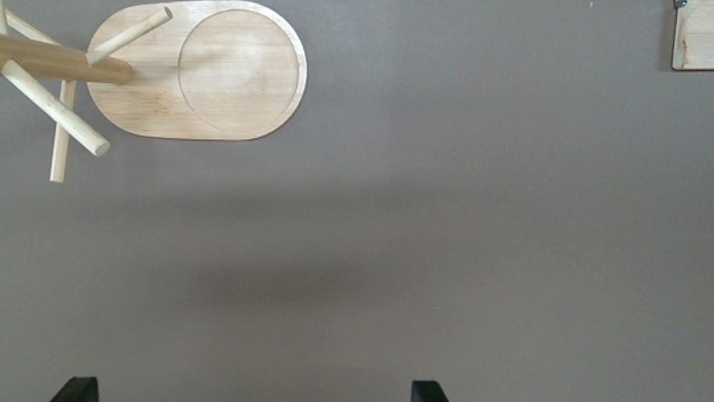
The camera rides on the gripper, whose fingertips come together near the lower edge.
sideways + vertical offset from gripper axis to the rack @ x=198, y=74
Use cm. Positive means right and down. [-8.3, -14.3]
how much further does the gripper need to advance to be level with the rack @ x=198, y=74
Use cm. 37.7
